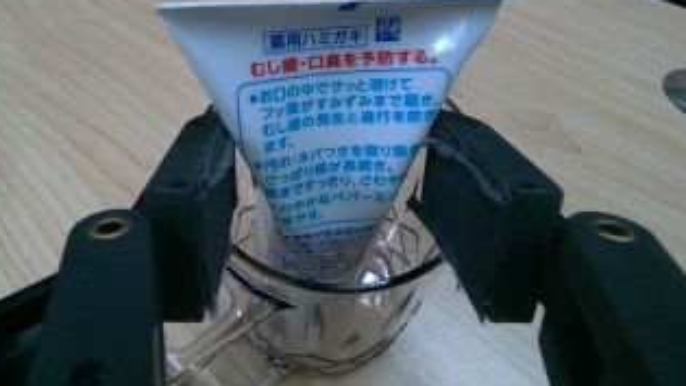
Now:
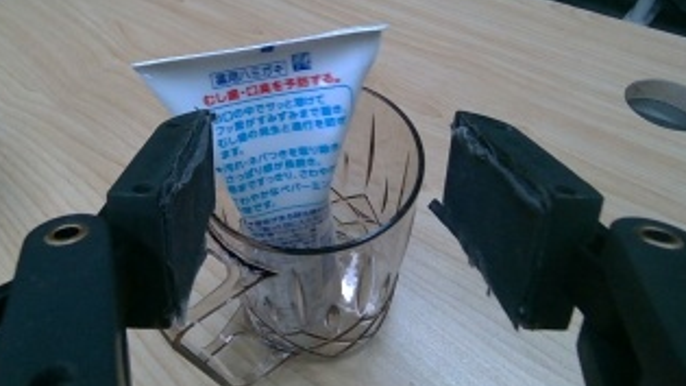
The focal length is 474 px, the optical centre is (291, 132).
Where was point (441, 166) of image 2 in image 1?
hidden
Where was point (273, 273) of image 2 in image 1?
[288, 305]
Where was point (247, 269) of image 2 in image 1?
[257, 297]
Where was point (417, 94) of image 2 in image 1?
hidden
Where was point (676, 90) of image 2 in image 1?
out of view
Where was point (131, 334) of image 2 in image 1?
hidden
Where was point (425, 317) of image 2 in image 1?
[443, 329]
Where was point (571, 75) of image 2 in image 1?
[605, 58]
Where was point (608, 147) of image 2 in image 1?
[645, 143]
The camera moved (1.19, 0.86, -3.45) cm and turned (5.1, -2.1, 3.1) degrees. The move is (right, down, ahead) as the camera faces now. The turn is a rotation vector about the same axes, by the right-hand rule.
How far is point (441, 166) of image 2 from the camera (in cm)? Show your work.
In image 1: hidden, so can't triangulate
Depth by eye: about 27.8 cm
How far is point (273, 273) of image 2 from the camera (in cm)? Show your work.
In image 1: (288, 305)
Lens distortion: small
Without the rotation = (288, 305) rotated by (-5.1, 2.1, -3.1) degrees = (316, 354)
Parallax in y = 354 - 273 = 81 px
Pixels from centre = 354 - 132 = 222 px
Depth = (focal length * move down - pixels from centre * move ahead) / parallax = (474 * 0.86 - 222 * (-3.45)) / 81 = (407.64 - (-765.9)) / 81 = 1173.54 / 81 = 14.5 cm
